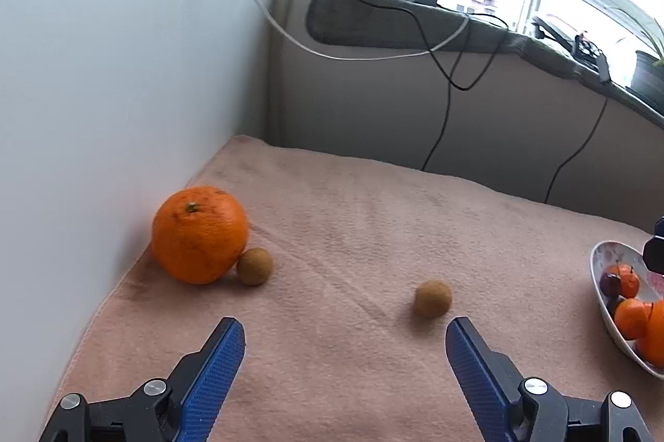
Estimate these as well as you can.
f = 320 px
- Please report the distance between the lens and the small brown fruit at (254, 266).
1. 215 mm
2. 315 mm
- 1
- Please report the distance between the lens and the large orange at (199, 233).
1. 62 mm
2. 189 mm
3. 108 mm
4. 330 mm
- 2
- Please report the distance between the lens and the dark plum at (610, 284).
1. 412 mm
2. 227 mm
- 2
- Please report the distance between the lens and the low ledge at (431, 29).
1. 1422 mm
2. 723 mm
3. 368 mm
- 3
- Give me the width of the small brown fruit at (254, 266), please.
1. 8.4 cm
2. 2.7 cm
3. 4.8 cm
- 2
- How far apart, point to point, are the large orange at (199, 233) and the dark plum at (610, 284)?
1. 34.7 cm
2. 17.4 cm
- 1
